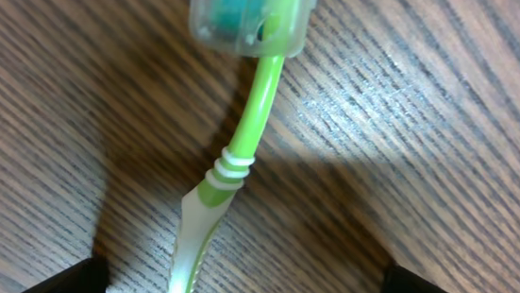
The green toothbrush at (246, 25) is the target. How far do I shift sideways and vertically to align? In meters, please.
right: 0.002, then up: 0.071

